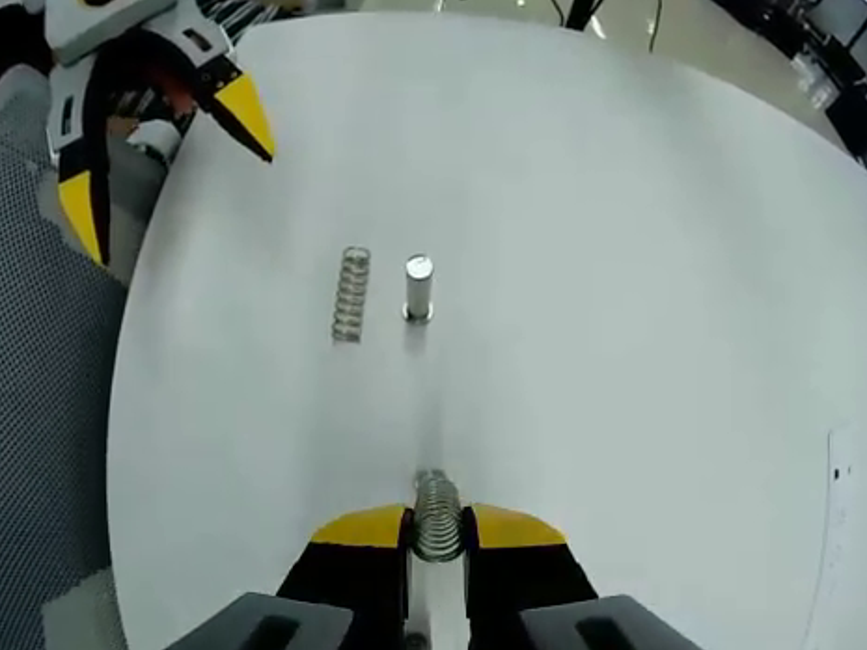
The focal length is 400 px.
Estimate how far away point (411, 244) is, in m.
0.232
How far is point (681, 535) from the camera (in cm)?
18.4
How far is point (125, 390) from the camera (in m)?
0.198
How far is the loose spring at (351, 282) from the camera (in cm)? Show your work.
Physical span ≈ 5.4 cm
Opposite edges: (344, 341), (357, 246)
Span in pixels = √((357 − 344)² + (341 − 246)²) = 96 px
Depth = focal length × physical span ÷ span in pixels = 400 × 5.4 ÷ 96 = 22.5 cm
